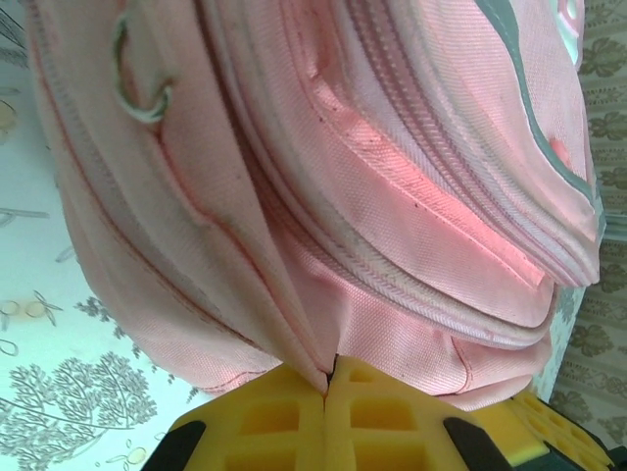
the surface at (296, 429) distance from lens: 6.6 centimeters
camera range to the surface at (107, 392): 18.7 centimeters
real distance the surface at (312, 363) to the surface at (265, 254): 2.6 centimeters
viewer distance to the surface at (374, 262): 10.7 centimeters
